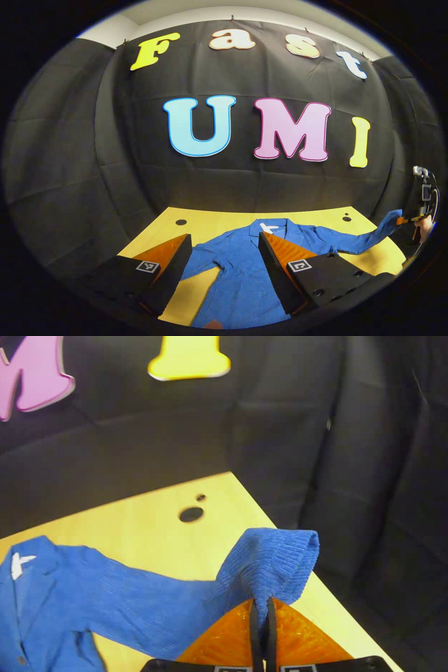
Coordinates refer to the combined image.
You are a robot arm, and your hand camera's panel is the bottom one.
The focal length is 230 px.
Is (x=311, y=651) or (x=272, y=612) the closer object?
(x=311, y=651)

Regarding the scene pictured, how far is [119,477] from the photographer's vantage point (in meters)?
0.534

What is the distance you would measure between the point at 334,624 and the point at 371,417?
1.853 ft

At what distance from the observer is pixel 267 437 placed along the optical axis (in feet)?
1.938

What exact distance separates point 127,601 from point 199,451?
42.1 centimetres

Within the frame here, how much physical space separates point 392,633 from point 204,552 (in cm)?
82.5

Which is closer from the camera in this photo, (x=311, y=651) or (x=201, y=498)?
(x=311, y=651)

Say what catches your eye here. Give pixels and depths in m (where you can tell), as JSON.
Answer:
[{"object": "table", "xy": [144, 529], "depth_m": 0.462}, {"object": "shirt", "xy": [44, 607]}]

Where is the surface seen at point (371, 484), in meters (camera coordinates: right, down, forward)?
(0.416, -0.071, 0.554)

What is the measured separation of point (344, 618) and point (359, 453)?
0.515 m

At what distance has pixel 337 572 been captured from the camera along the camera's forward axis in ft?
2.579

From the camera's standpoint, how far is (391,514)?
1.692 feet

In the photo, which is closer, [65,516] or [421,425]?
[421,425]

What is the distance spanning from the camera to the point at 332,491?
2.225ft

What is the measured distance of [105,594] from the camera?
0.310 metres

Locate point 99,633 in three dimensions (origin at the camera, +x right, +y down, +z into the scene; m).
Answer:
(-0.188, 0.203, 0.241)

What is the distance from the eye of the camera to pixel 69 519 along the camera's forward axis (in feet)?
1.710

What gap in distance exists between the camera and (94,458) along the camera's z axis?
0.475 meters
